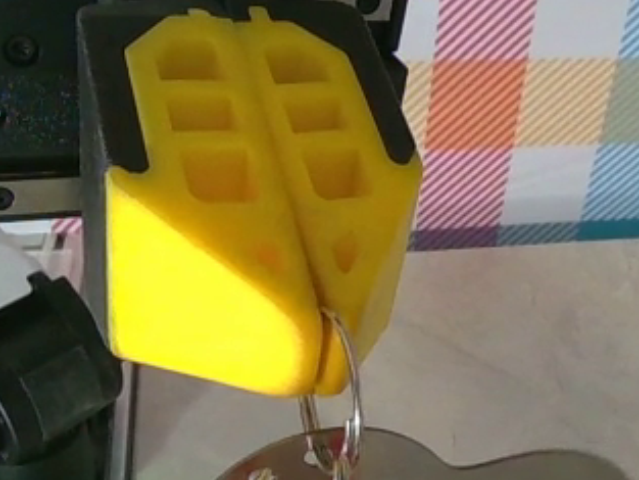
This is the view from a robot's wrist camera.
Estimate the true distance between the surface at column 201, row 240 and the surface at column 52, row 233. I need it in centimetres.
66.8

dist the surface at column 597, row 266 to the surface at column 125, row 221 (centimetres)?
68.1

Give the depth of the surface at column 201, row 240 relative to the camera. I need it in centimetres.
10.9

